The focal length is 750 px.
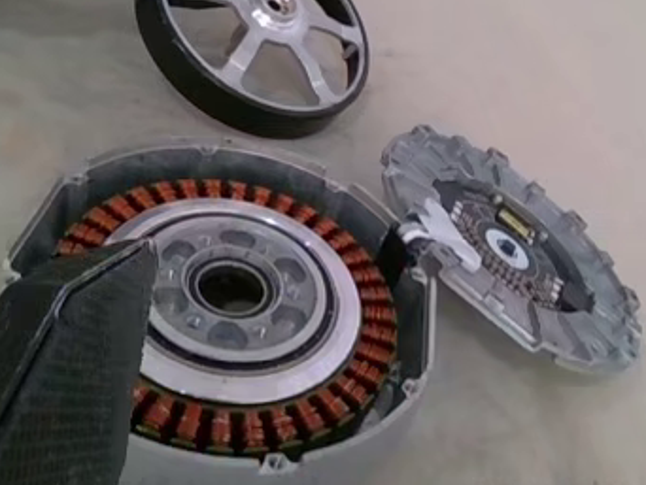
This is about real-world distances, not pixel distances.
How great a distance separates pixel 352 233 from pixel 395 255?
0.043 feet

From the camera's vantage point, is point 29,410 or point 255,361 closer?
point 29,410

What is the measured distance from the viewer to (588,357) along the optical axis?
15.7cm

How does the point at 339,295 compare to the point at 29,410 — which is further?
the point at 339,295

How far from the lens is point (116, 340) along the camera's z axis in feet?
0.282

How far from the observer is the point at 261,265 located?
0.147 m

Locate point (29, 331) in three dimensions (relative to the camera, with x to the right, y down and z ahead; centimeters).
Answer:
(-2.7, 0.8, 6.9)

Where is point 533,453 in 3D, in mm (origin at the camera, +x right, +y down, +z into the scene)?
(44, 44, 154)

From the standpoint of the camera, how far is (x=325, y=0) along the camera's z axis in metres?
0.229

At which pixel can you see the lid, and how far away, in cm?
(514, 270), 17.6 cm

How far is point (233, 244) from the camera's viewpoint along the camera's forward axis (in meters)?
0.149

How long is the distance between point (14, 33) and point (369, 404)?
0.147 metres

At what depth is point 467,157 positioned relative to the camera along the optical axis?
196mm

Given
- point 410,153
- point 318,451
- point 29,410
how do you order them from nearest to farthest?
point 29,410 < point 318,451 < point 410,153

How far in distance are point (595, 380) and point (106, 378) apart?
0.129m

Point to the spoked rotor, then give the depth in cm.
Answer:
(259,40), 20.2 cm

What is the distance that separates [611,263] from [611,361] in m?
0.043

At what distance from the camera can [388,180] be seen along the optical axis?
17.1 centimetres

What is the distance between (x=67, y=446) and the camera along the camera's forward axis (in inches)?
2.84
